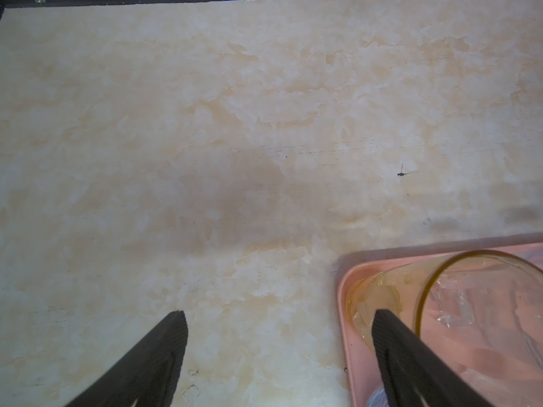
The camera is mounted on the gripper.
For the gripper to line up with the pink tray seen at x=366, y=382, what vertical move in the gripper frame is needed?
(A) down 0.15 m (B) up 0.15 m
A

Does the TCP fall short of the pink tray seen at x=366, y=382 after 0.1 m along its heading?
(A) No (B) Yes
A

How much left-right adjustment before the fingers are lined up with the pink tray seen at x=366, y=382?
(A) right 0.08 m (B) left 0.08 m
A

